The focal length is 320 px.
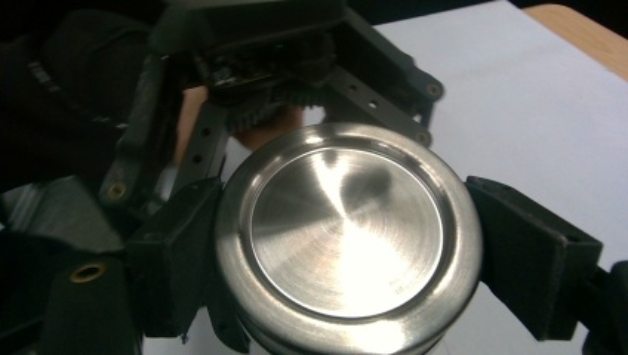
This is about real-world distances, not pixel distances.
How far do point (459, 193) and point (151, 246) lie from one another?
75 millimetres

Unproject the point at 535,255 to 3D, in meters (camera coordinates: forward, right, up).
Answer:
(0.070, 0.049, -0.017)

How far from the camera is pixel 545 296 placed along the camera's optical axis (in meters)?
0.067

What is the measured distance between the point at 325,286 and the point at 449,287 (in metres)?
0.029

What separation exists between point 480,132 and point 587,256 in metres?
0.285

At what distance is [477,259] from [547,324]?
1.8cm

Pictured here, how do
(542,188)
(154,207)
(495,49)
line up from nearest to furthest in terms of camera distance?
(154,207)
(542,188)
(495,49)

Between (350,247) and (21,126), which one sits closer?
(350,247)

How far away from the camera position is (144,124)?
0.108 metres

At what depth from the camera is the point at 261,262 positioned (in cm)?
7.9

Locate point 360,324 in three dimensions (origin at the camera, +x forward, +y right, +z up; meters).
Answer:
(0.072, 0.011, -0.033)

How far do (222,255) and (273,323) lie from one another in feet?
0.066

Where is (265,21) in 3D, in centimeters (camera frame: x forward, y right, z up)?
(9.9, -1.4, 4.8)

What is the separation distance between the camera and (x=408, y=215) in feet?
0.279

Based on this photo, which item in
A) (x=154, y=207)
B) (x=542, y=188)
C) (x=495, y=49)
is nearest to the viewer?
(x=154, y=207)

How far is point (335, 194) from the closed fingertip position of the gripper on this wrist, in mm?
26

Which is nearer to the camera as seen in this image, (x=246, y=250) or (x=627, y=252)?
(x=246, y=250)

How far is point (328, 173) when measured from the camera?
89 mm

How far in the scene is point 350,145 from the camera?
0.092 meters

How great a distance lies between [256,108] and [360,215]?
2.58 inches

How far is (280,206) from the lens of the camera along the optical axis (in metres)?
0.085

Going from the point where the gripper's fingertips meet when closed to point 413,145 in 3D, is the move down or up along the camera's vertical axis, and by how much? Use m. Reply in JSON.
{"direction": "up", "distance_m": 0.018}

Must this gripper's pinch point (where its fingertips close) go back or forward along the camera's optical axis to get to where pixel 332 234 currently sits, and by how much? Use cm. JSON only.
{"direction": "back", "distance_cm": 3.0}

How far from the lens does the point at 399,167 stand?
90mm

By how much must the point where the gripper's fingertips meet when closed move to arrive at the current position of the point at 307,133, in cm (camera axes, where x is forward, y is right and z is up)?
(-1.9, -1.1, 2.1)

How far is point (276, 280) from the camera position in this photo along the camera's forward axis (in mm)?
77

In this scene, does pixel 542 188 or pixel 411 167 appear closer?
pixel 411 167
